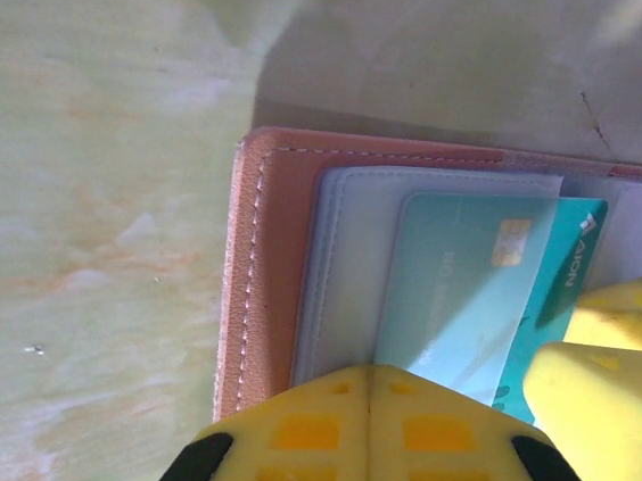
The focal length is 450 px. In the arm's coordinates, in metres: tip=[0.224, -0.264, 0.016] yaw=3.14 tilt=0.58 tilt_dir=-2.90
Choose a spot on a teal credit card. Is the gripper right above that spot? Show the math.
Teal credit card: at (463, 324)
Going straight down, the gripper lands at: (369, 361)
Gap right in the image ≈ 0.021 m
Gap up in the image ≈ 0.004 m
Image right, in the arm's axes = (cos(yaw), sin(yaw)) = (cos(3.14), sin(3.14)) = (-1.000, 0.002)
Image up, in the arm's axes = (-sin(yaw), cos(yaw)) = (-0.002, -1.000)
Move = gap right * image right + gap up * image up = 0.021 * (-1.000, 0.002) + 0.004 * (-0.002, -1.000) = (-0.021, -0.004) m
Goal = tip + move = (0.224, -0.264) + (-0.021, -0.004) = (0.203, -0.268) m
Distance to move = sqrt((-0.021)^2 + (-0.004)^2) = 0.021 m
Lined up (within 0.02 m)? 0.021 >= 0.02, so no
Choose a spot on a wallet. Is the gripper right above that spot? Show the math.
Wallet: at (279, 167)
Going straight down, the gripper lands at: (369, 361)
Gap right in the image ≈ -0.017 m
Gap up in the image ≈ 0.044 m
Image right, in the arm's axes = (cos(yaw), sin(yaw)) = (cos(3.14), sin(3.14)) = (-1.000, 0.002)
Image up, in the arm's axes = (-sin(yaw), cos(yaw)) = (-0.002, -1.000)
Move = gap right * image right + gap up * image up = -0.017 * (-1.000, 0.002) + 0.044 * (-0.002, -1.000) = (0.017, -0.044) m
Goal = tip + move = (0.224, -0.264) + (0.017, -0.044) = (0.241, -0.308) m
Distance to move = sqrt(0.017^2 + (-0.044)^2) = 0.047 m
Lined up (within 0.02 m)? 0.047 >= 0.02, so no
